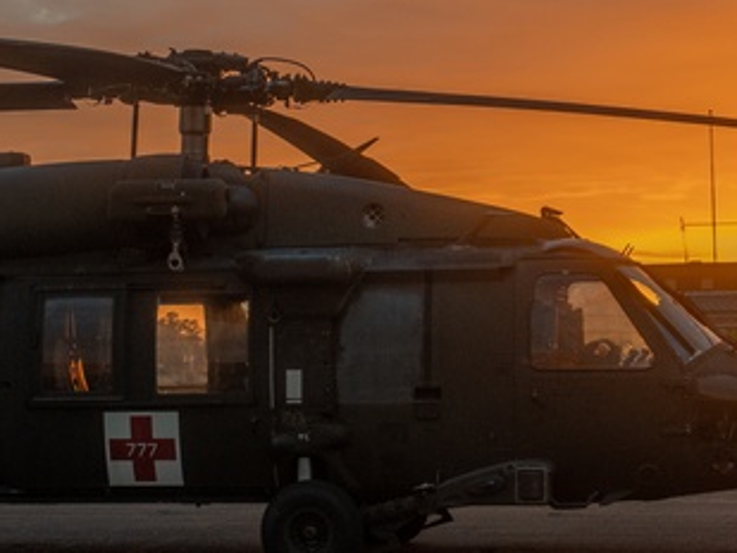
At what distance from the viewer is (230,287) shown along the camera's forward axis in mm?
14189

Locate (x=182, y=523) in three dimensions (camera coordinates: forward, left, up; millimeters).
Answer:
(18441, 1847, -2442)

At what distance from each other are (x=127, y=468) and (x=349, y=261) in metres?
2.32

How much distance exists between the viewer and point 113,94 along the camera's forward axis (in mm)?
13622

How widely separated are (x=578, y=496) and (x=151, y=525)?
228 inches

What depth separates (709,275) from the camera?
259 ft

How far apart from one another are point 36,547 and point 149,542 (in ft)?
3.33

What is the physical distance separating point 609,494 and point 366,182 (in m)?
3.08

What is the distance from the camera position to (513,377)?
13813 millimetres

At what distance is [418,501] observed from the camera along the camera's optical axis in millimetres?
13824

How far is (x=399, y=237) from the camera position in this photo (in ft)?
47.2

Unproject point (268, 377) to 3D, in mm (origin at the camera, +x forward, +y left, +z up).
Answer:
(14013, 759, -763)

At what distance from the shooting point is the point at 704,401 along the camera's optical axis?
13.7 metres

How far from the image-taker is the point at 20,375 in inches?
565

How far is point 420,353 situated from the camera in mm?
13949

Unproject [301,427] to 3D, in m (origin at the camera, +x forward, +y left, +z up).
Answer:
(13.90, 0.50, -1.13)

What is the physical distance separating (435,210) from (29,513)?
723 cm

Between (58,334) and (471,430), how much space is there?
10.8 ft
